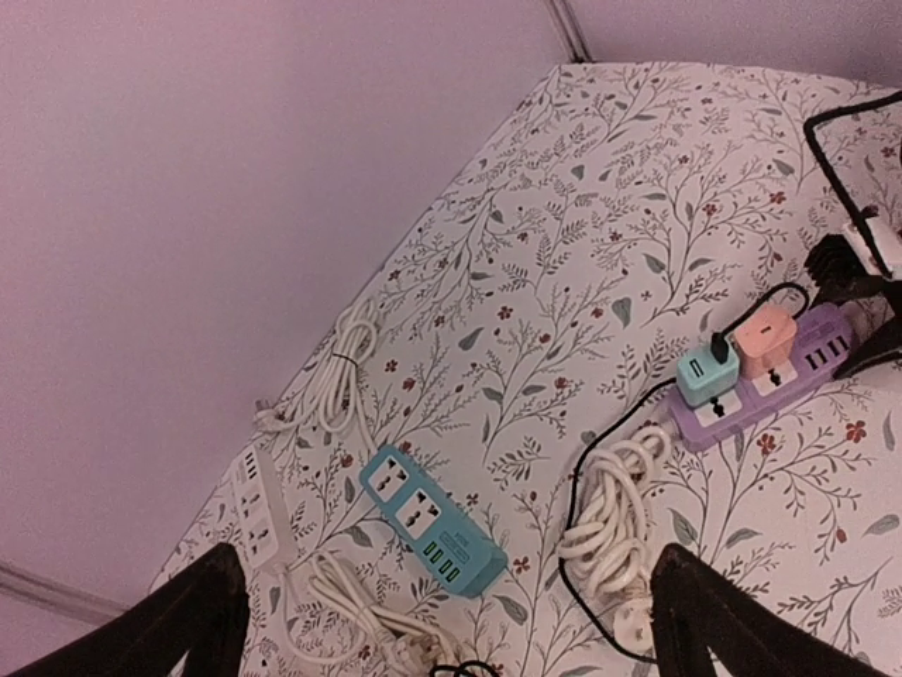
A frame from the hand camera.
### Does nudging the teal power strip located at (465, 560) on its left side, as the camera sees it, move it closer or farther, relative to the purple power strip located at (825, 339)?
closer

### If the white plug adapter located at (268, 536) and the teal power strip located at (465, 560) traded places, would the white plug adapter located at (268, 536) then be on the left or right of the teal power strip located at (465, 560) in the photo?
right

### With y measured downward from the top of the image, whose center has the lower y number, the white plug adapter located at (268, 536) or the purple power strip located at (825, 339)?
the purple power strip

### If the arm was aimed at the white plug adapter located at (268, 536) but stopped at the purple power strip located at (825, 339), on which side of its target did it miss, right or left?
right

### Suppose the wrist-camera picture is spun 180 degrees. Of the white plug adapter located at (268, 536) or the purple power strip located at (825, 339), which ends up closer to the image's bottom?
the purple power strip

